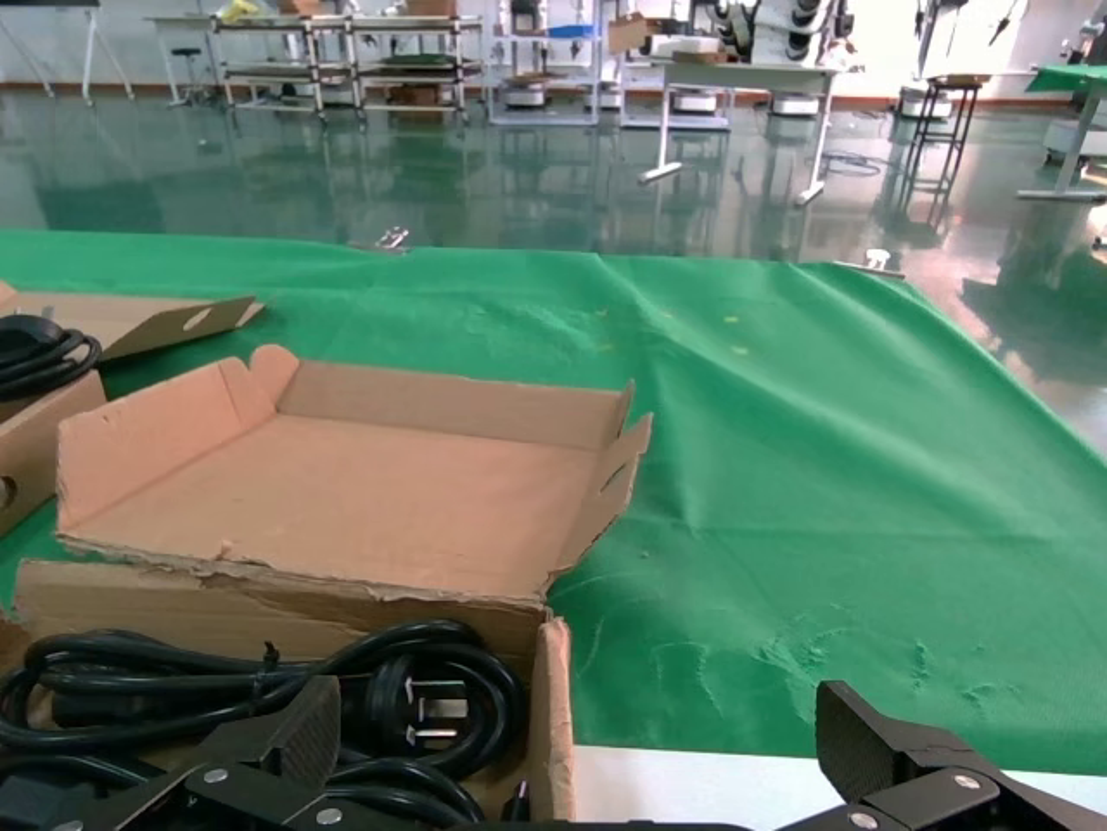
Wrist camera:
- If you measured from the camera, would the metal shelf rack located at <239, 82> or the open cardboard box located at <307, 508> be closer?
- the open cardboard box
